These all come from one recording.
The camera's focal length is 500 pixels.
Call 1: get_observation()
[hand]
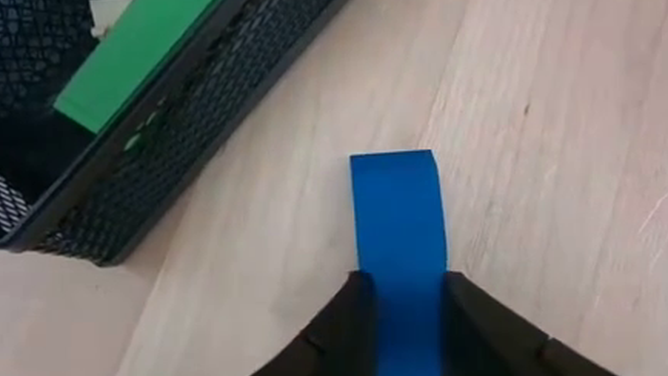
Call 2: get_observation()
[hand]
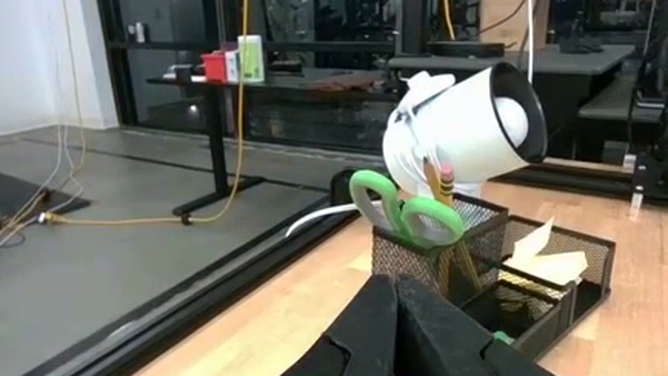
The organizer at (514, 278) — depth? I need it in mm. 391
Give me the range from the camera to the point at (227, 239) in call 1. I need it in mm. 107
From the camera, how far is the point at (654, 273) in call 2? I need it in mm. 480
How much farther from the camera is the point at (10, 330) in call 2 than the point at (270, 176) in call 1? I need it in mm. 1734
